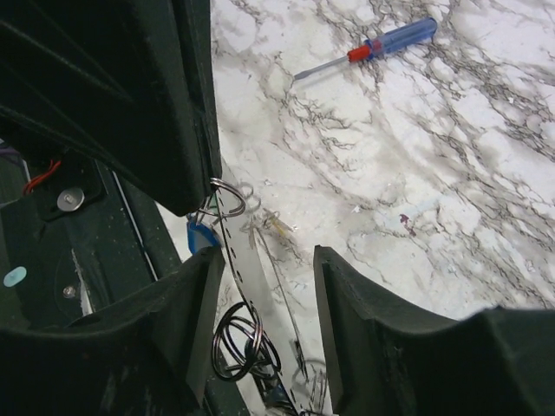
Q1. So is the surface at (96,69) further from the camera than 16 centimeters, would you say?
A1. no

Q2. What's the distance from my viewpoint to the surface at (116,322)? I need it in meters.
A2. 0.070 meters

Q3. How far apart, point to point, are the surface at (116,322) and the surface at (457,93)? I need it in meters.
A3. 0.427 meters

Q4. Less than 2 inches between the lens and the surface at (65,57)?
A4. no

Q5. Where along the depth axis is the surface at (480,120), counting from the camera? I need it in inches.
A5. 14.5 inches

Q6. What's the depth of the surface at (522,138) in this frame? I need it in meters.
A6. 0.356 meters

